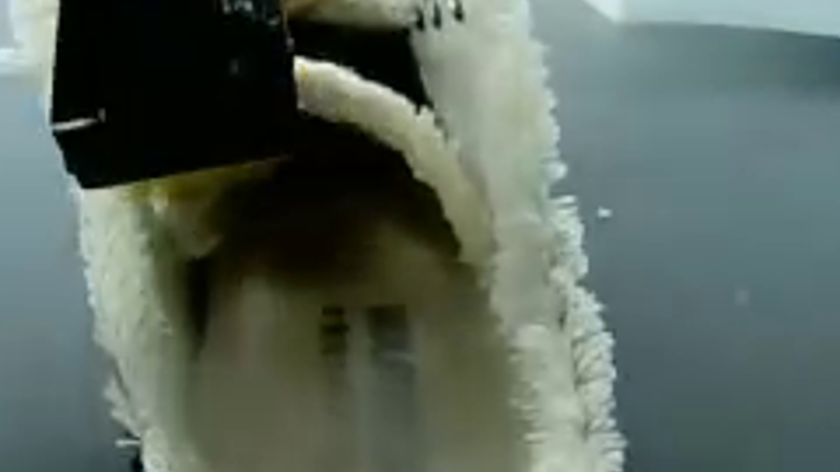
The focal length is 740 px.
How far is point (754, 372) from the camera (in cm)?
17.5
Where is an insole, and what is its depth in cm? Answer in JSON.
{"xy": [358, 424], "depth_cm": 12.9}
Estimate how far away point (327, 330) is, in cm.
14.3
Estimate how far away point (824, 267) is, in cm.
20.9
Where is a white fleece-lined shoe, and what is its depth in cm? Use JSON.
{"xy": [358, 344], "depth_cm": 14.2}
